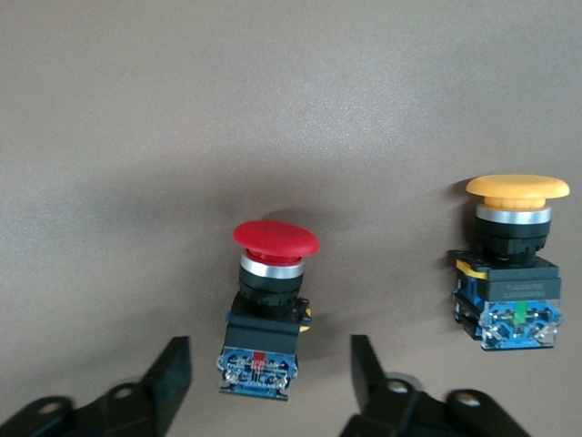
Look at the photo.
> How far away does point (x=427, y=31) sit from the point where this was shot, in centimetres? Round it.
The camera is 16 cm from point (x=427, y=31).
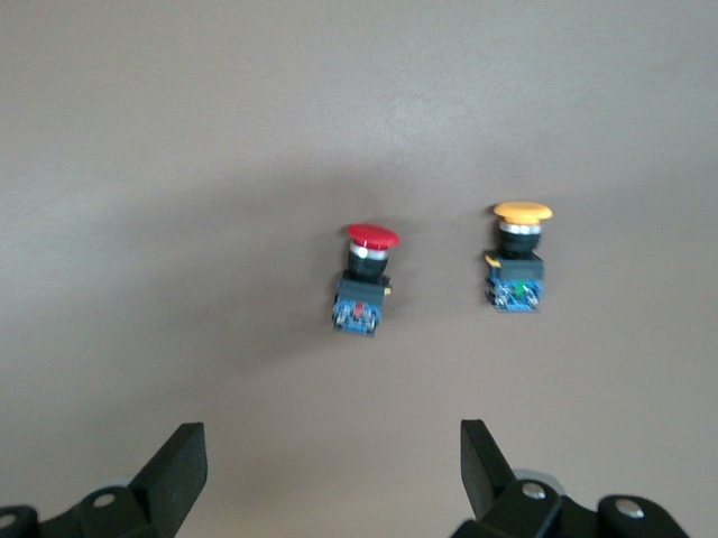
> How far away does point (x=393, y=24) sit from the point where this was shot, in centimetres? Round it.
The camera is 29 cm from point (x=393, y=24).
